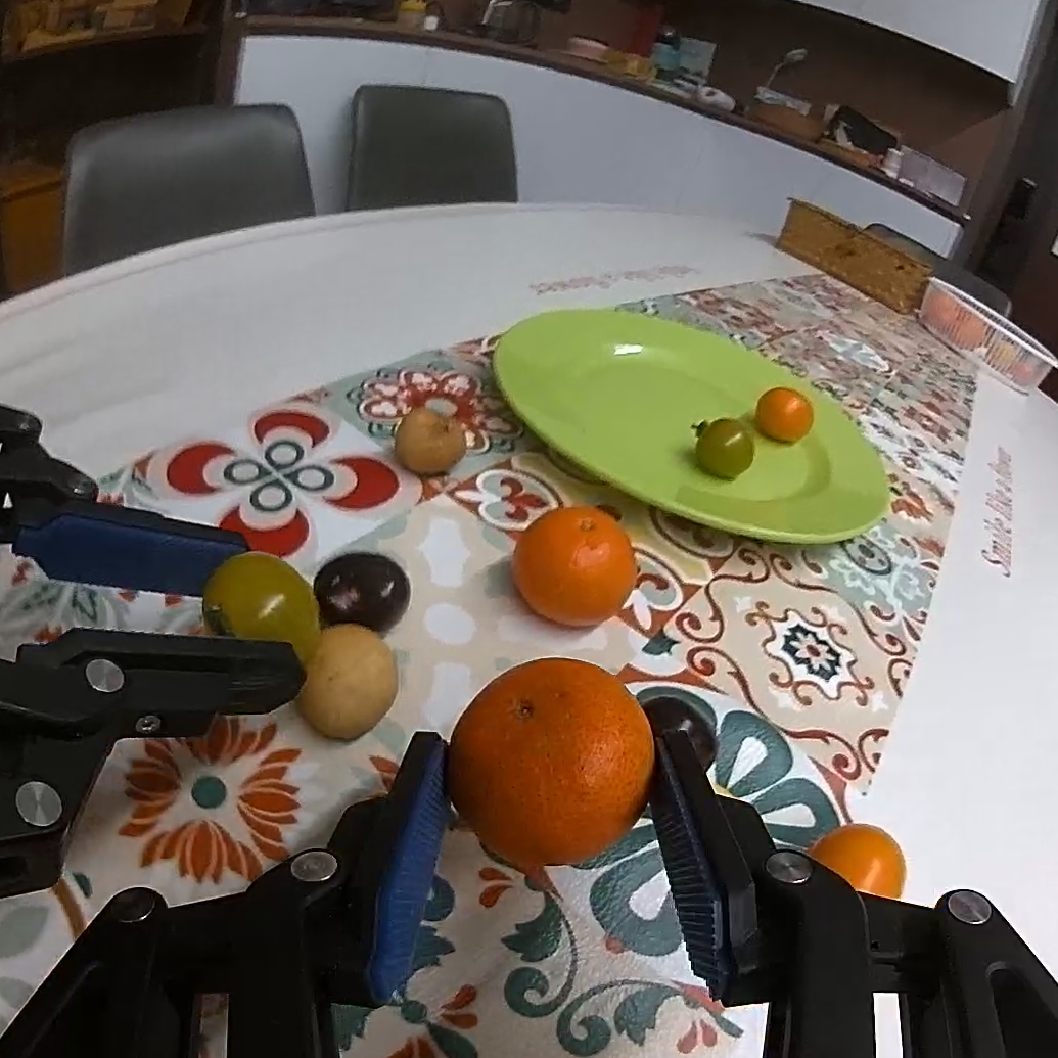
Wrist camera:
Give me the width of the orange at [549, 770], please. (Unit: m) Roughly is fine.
around 0.04m
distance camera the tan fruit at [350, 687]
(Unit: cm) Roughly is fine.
around 15cm
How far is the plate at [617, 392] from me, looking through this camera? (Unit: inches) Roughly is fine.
around 13in
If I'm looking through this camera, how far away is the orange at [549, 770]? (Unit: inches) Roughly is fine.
around 4in
